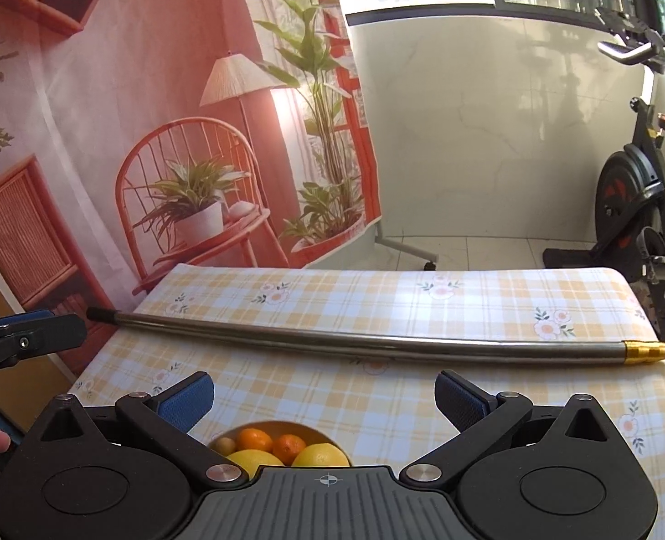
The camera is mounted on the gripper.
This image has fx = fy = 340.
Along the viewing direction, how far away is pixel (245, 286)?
61.9 centimetres from the camera.

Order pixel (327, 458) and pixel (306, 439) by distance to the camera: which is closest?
Pixel (327, 458), it seems.

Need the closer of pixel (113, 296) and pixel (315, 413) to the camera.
Pixel (315, 413), it seems.

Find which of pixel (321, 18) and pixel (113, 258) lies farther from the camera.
Pixel (321, 18), I'd say.

